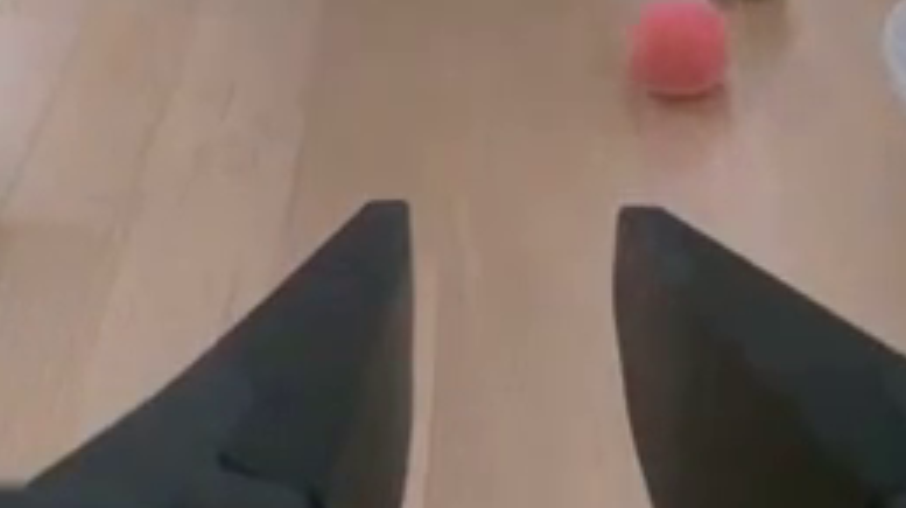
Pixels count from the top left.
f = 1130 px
Q: Measure the width of the pink fruit at 676,61 from the image. Report lengths in centimetres.
A: 2.7 centimeters
Q: From the camera, how far is the pink fruit at 676,61, in centimetres?
A: 33.0 centimeters
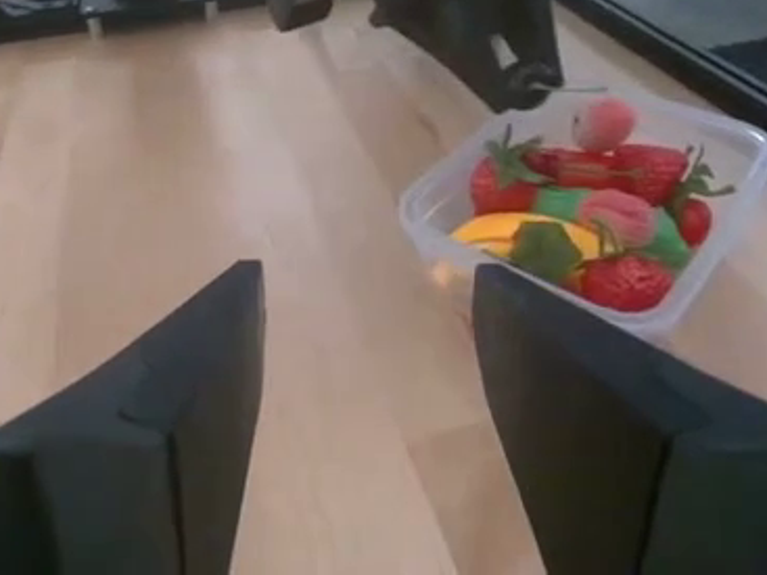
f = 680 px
Q: Measure the width of the produce at 607,116 from the image. Report lengths in centimetres.
A: 3.1 centimeters
Q: From the camera, how far is the produce at 607,116, in centimetres?
A: 35.4 centimeters
